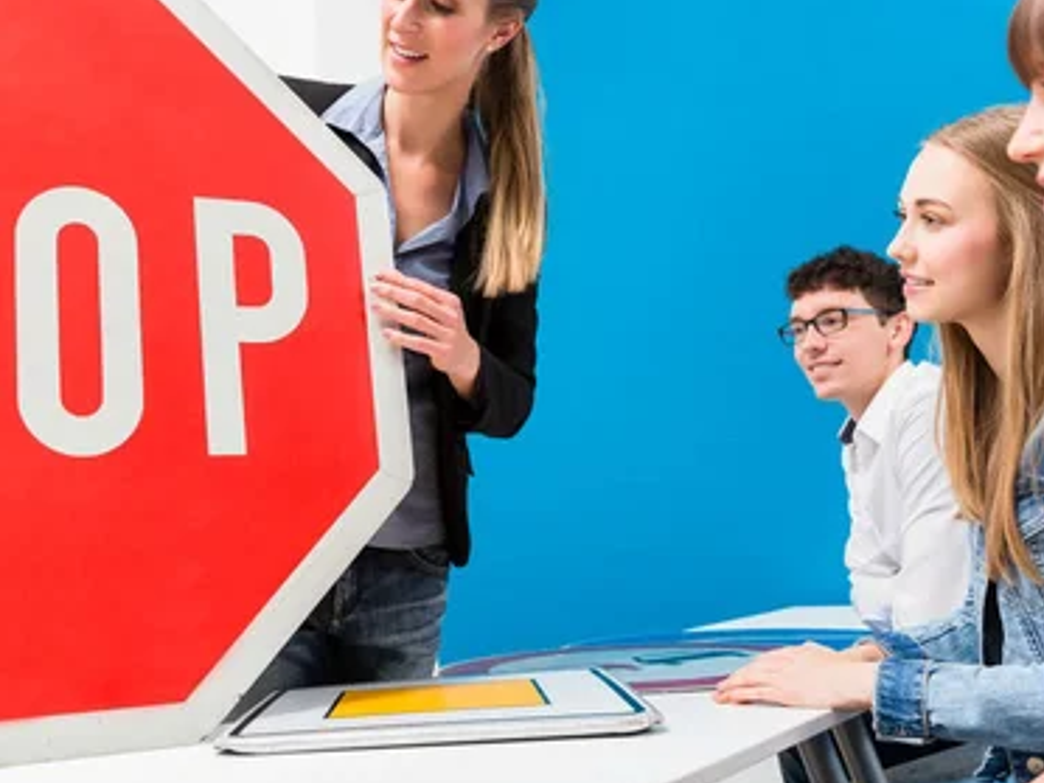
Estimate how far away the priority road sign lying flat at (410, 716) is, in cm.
76.6
